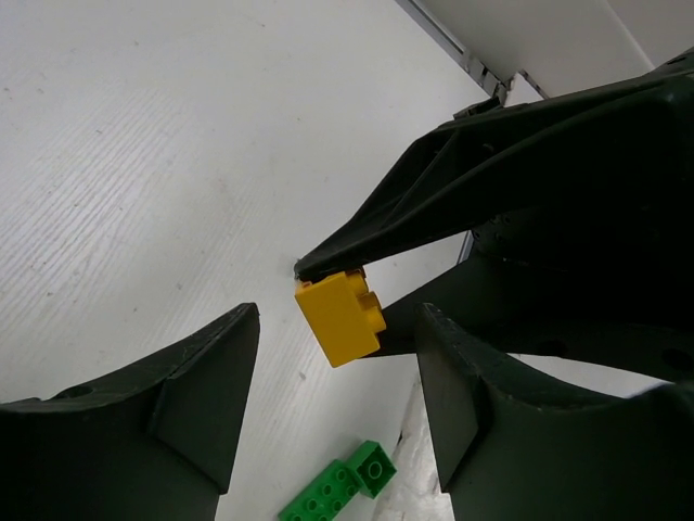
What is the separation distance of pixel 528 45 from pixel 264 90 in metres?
0.410

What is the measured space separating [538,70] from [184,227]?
0.555 meters

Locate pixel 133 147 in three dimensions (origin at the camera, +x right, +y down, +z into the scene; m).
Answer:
(-0.167, -0.092, 0.325)

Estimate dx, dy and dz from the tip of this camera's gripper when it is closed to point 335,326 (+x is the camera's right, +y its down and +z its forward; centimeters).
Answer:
(0.1, 0.5, 0.1)

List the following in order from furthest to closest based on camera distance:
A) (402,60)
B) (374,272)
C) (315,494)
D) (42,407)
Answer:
(402,60) → (374,272) → (315,494) → (42,407)

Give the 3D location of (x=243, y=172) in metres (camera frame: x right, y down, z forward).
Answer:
(-0.093, -0.082, 0.369)

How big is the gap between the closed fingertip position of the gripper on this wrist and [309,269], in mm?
17

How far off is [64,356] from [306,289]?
0.723 ft

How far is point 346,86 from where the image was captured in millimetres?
451

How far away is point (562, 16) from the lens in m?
0.545

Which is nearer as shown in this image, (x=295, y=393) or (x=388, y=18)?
(x=295, y=393)

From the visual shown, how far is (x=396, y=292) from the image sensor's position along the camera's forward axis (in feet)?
1.404

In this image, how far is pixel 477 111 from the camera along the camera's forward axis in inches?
6.33

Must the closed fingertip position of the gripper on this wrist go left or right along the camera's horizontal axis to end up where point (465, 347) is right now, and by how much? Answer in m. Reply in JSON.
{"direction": "right", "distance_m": 0.033}

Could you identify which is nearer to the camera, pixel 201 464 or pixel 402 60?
pixel 201 464

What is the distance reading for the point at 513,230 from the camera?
6.46 inches

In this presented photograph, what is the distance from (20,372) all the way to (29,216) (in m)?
0.102

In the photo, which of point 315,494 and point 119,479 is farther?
point 315,494

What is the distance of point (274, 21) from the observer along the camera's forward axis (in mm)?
419

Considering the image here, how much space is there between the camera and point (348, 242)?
0.497ft

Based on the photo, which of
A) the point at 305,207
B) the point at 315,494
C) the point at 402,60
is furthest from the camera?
the point at 402,60

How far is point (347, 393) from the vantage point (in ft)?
1.237

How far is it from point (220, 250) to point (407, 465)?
0.258 metres

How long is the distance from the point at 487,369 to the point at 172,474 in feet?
0.213

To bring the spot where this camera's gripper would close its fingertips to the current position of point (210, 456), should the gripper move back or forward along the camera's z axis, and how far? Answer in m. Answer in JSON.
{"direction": "back", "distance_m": 0.049}

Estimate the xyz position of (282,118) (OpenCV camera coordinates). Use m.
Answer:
(-0.064, -0.140, 0.401)

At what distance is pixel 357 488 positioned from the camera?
35.2 centimetres
